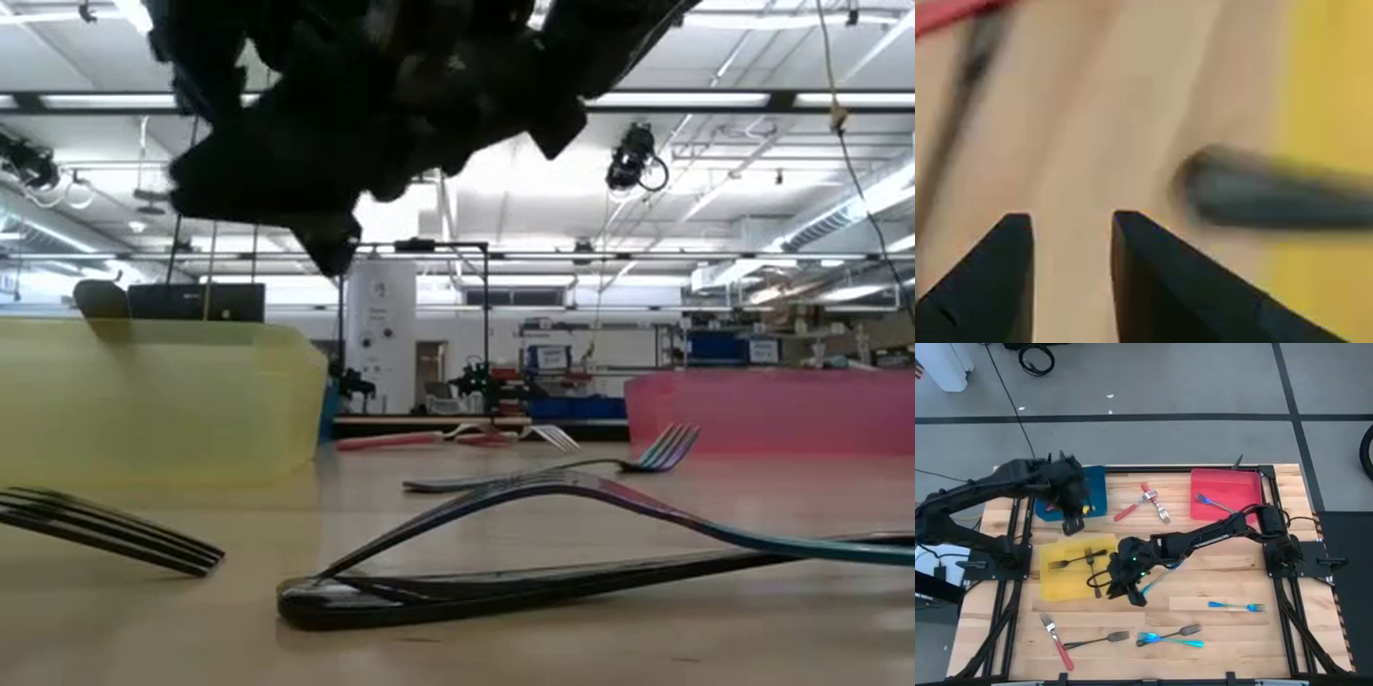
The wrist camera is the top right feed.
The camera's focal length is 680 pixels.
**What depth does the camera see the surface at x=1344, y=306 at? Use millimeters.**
210 millimeters

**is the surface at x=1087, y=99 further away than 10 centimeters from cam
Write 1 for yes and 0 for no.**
1

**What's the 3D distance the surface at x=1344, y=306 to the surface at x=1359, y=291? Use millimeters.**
6 millimeters

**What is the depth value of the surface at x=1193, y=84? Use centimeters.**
27 centimeters

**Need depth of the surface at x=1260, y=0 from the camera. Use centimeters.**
28 centimeters

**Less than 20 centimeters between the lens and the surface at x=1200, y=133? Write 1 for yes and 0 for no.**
0

